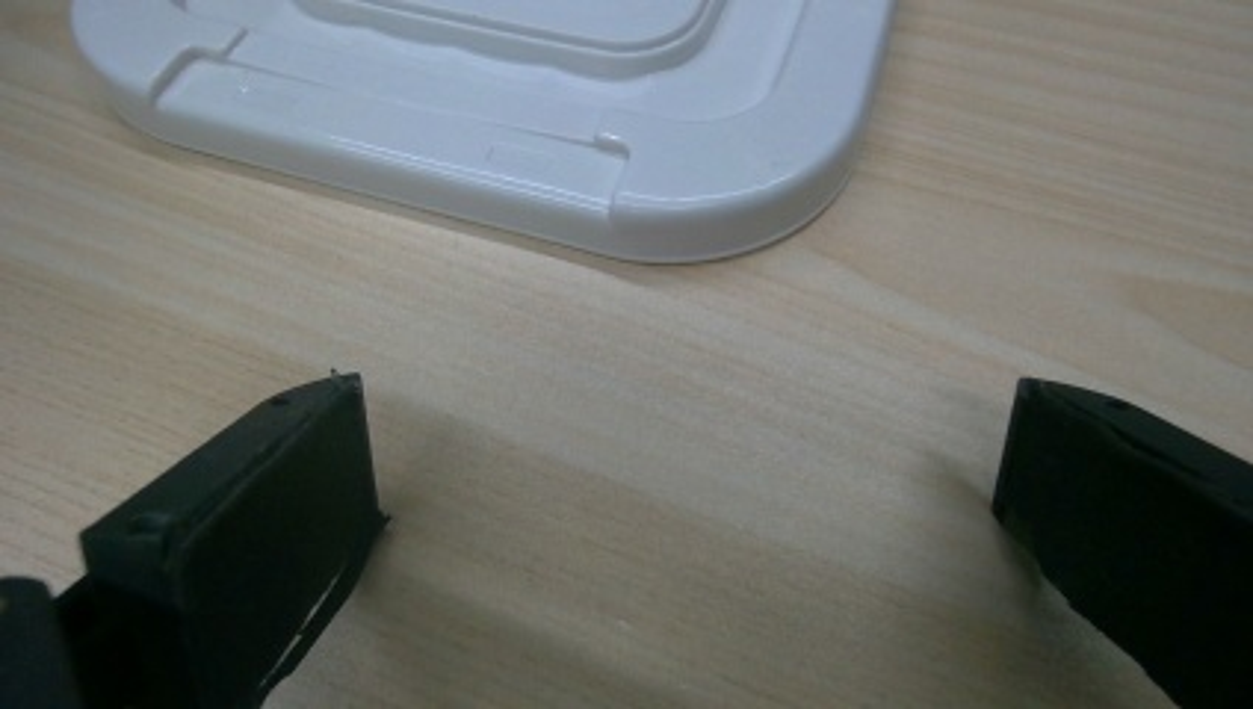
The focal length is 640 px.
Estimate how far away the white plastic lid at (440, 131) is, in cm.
12.5
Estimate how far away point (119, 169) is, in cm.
12.9
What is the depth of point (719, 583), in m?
0.092
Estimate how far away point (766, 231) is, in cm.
11.5
